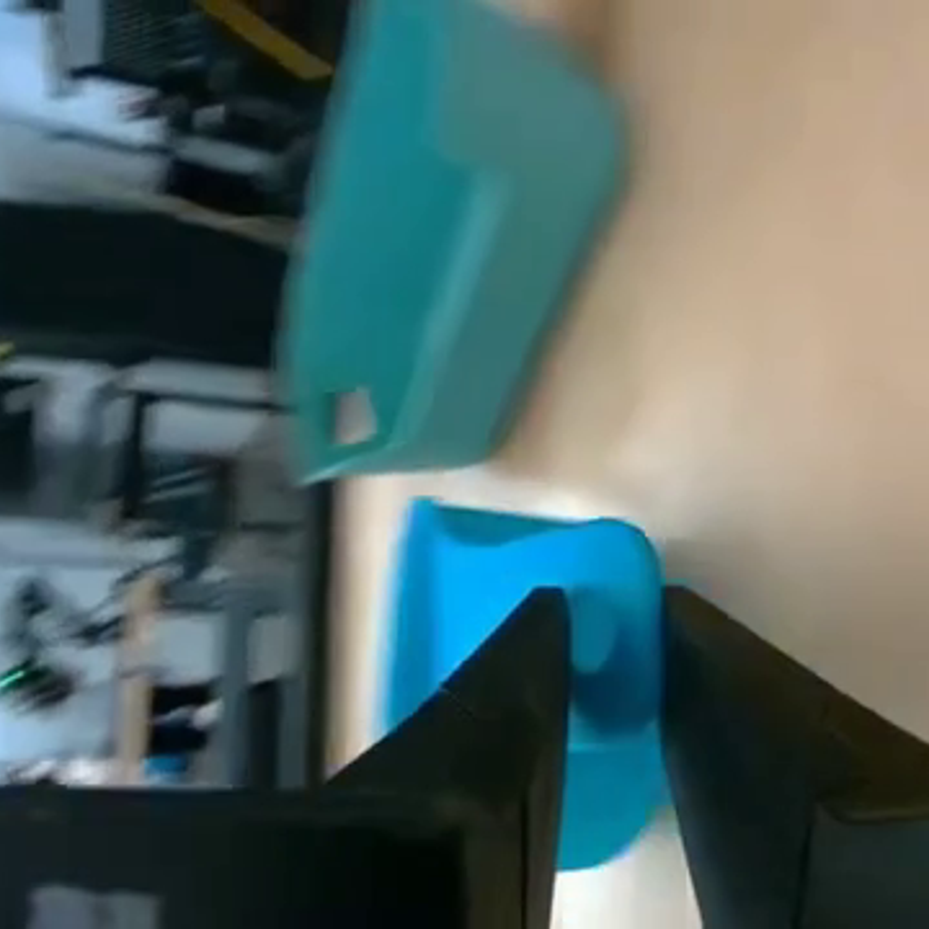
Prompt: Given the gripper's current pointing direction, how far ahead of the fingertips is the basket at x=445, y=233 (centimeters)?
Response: 23.4 cm.

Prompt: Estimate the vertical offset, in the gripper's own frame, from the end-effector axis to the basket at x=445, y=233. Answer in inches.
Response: Up 1.3 in.

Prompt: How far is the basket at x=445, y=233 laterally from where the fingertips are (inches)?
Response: Left 1.7 in.

